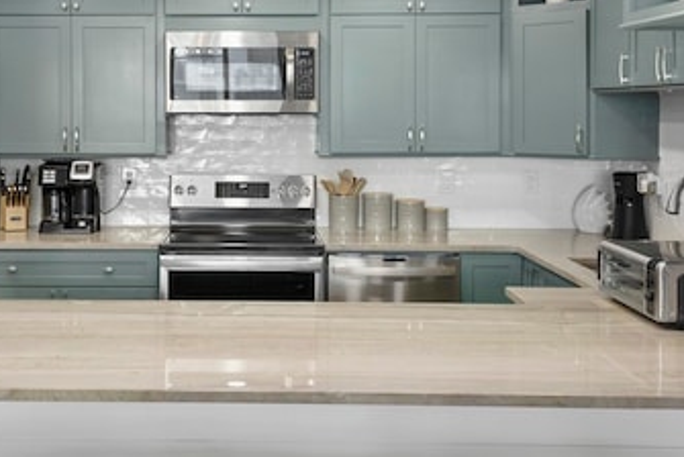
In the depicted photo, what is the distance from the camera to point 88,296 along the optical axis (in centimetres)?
398

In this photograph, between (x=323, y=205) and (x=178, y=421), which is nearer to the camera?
(x=178, y=421)

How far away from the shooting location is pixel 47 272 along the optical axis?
156 inches

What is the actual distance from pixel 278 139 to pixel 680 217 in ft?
6.43

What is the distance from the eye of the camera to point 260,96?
13.9 feet

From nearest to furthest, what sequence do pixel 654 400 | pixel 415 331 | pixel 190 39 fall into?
pixel 654 400, pixel 415 331, pixel 190 39

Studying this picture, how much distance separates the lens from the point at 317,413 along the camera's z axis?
208 centimetres

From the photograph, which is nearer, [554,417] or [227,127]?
[554,417]

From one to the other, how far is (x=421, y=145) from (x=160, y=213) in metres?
1.41

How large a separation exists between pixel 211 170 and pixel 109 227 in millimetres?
613

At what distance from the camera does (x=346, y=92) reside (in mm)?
4334

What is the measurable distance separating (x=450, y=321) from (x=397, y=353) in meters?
0.39

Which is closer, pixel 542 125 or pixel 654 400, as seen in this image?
pixel 654 400

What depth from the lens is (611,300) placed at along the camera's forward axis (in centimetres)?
281

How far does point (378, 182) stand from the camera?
468 cm

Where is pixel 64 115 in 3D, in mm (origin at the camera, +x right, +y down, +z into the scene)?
(-1358, -552, 4174)

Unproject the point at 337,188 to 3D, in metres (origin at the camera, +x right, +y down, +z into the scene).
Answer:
(-0.02, -0.21, 4.54)

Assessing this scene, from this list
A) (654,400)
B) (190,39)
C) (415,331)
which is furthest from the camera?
(190,39)

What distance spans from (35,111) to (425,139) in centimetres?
192

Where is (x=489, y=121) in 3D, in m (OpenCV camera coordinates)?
(0.72, -0.53, 4.41)

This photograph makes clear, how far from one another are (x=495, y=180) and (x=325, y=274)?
1.20 meters

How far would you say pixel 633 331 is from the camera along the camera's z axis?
2429 mm

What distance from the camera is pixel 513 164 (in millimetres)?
4753
